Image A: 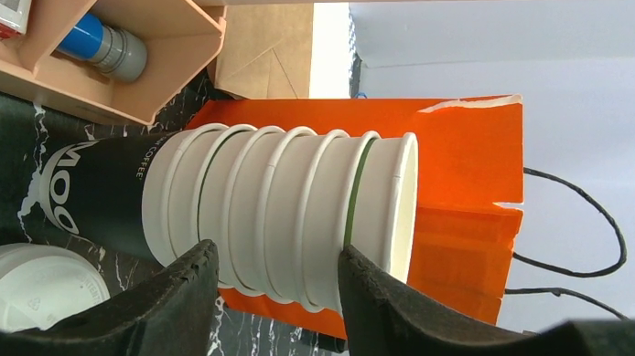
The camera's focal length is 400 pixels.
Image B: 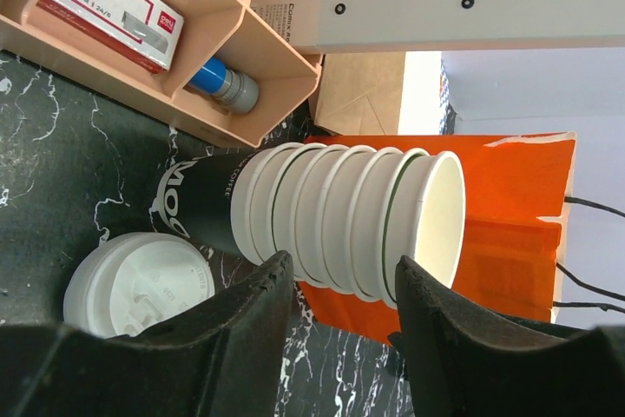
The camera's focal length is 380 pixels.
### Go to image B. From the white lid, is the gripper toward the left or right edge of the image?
right

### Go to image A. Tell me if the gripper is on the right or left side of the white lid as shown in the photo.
right

